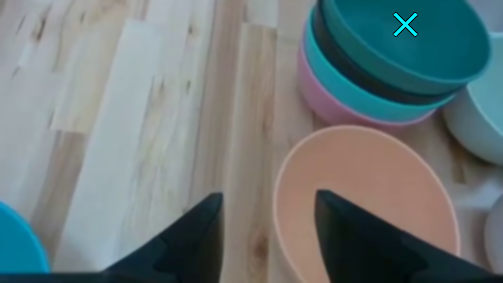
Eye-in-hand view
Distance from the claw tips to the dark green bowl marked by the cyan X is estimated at thirty-two centimetres.
